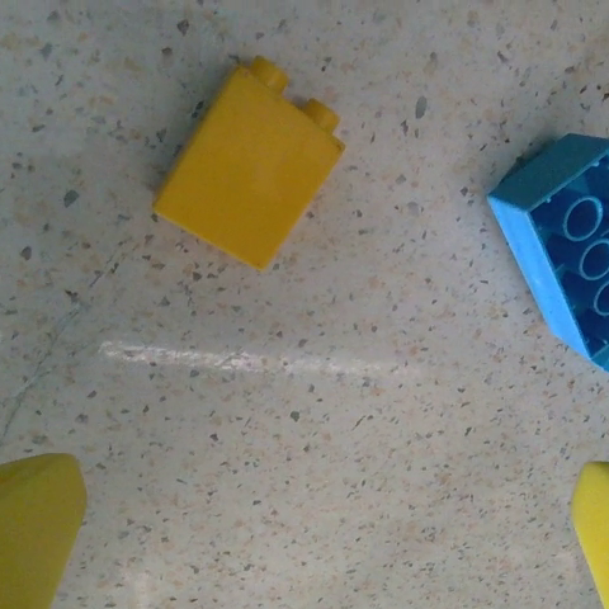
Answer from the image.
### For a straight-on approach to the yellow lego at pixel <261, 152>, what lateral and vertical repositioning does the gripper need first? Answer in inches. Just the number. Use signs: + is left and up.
+0.6, +2.0

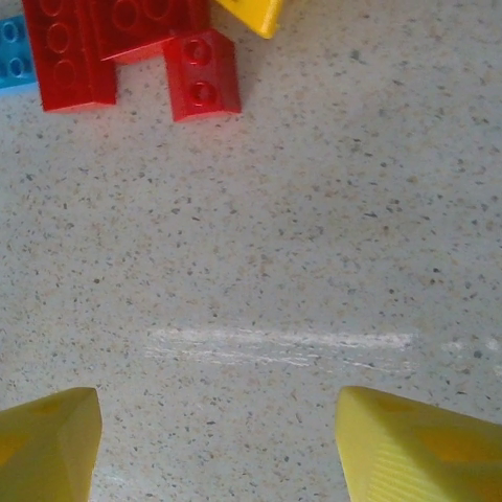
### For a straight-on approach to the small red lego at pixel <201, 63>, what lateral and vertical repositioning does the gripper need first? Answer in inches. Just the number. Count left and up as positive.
+0.2, +2.7

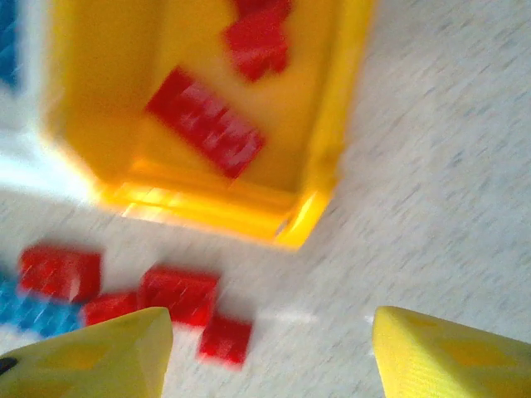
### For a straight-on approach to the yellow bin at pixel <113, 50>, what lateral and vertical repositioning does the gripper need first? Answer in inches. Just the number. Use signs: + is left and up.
+3.0, +2.7

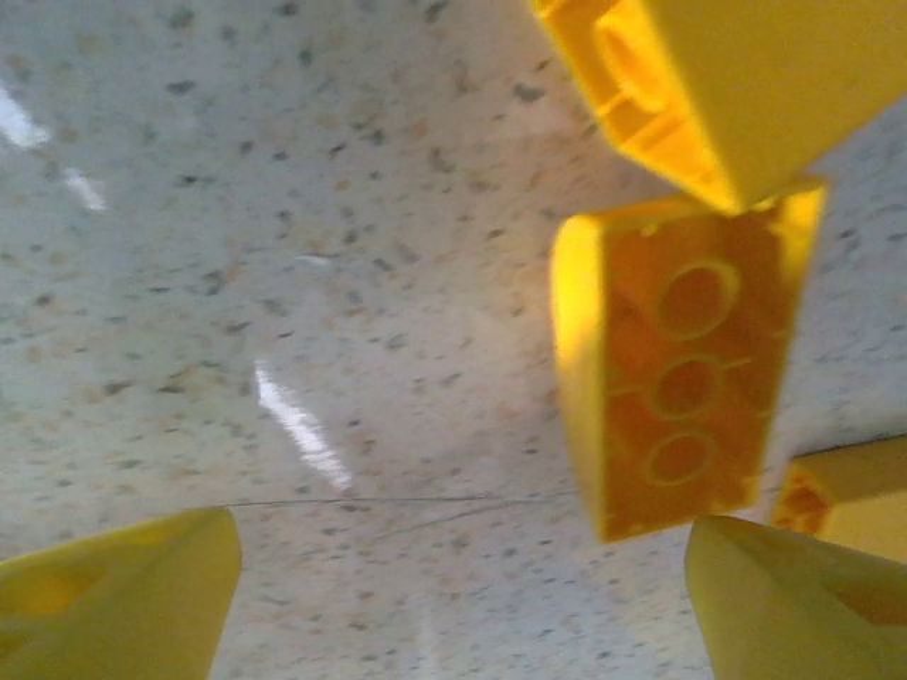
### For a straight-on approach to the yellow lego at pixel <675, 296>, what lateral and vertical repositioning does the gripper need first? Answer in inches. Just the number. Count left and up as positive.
-1.2, +1.7

